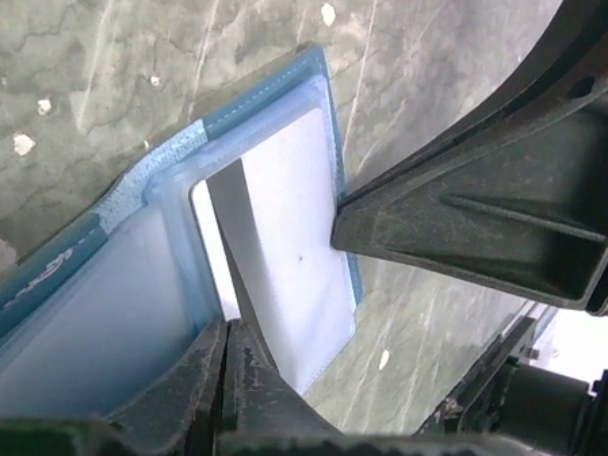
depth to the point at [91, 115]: 11.1 cm.
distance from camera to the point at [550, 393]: 40.4 cm.
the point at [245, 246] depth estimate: 14.1 cm.
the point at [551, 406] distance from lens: 39.8 cm.
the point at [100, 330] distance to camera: 11.0 cm.
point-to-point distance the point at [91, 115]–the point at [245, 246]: 5.1 cm.
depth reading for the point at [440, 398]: 34.9 cm.
